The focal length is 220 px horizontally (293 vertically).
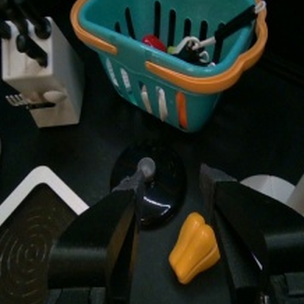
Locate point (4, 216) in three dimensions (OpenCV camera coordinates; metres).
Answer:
(-0.200, 0.066, 0.303)

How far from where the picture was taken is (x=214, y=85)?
0.24 m

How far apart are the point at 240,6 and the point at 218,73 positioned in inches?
5.56

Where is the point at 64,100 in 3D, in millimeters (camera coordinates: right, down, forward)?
(-147, -64, 375)

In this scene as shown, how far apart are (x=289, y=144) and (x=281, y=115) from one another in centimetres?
5.0

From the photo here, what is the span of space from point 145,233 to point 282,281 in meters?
0.24

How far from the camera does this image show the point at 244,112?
15.15 inches

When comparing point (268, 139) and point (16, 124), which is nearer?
point (268, 139)

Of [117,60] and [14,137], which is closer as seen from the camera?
[117,60]

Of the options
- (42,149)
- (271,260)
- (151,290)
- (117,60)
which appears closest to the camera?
(271,260)

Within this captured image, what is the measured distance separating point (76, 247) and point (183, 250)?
20.1 centimetres

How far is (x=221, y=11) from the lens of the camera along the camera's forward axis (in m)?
0.36

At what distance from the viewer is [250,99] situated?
39.7 centimetres

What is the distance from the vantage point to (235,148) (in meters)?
0.35

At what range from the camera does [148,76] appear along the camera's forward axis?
0.960 feet

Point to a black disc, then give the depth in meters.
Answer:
(151,184), 0.319 meters

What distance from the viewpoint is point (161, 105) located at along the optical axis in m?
0.34

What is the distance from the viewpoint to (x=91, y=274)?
0.231ft
